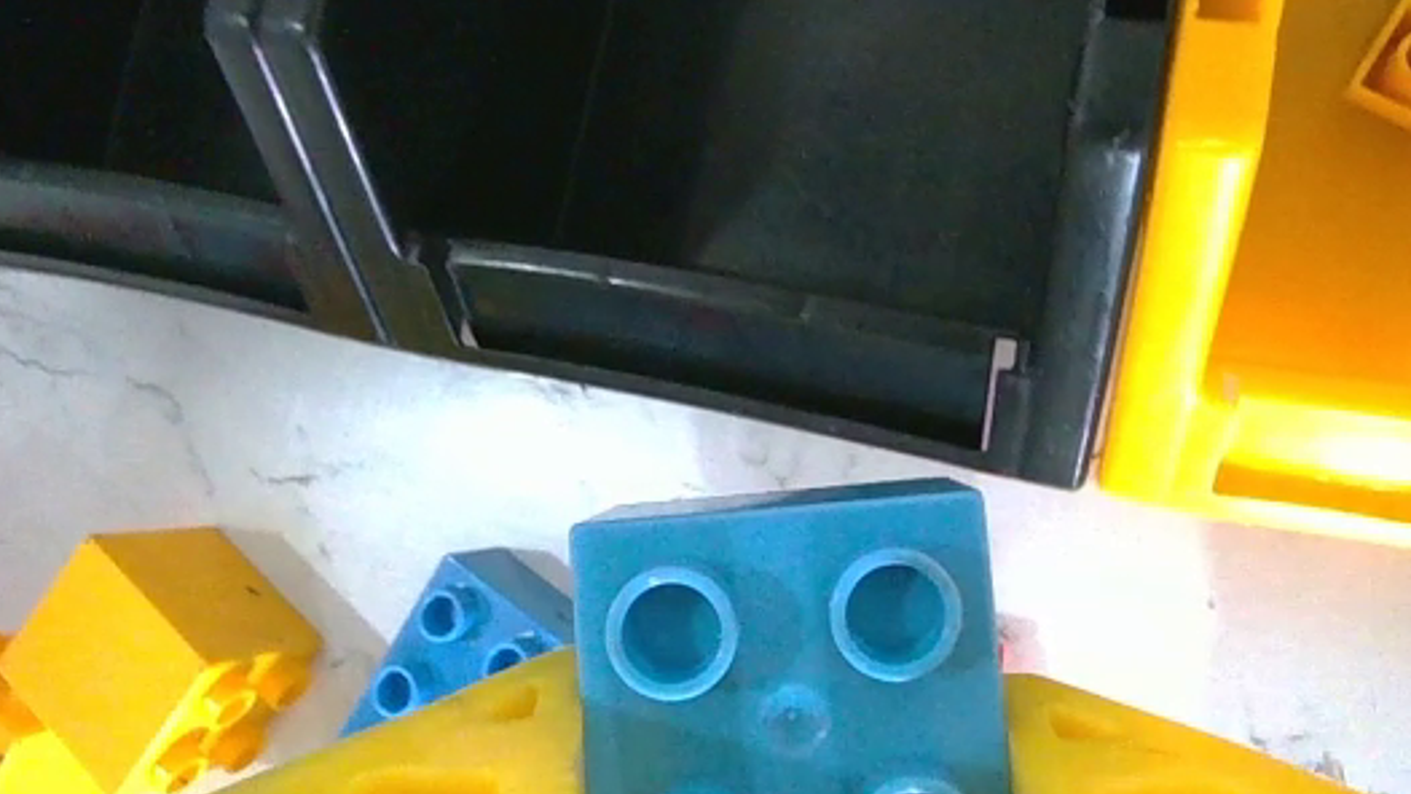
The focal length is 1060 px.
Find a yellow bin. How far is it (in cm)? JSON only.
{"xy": [1393, 342], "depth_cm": 17.5}
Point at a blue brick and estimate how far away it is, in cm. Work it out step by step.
Pixel: (789, 682)
Edges: (585, 730), (1002, 697)
Size in the image = sqrt((1002 - 585)^2 + (730 - 697)^2) = 418 px
Actual size: about 3.0 cm
Depth = focal length * actual size / size in the image = 1060 * 3.0 / 418 = 7.6 cm
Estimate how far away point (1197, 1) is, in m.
0.113
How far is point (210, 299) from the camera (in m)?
0.198
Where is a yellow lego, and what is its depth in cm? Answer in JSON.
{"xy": [159, 655], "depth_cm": 19.1}
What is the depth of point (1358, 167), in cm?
17.9
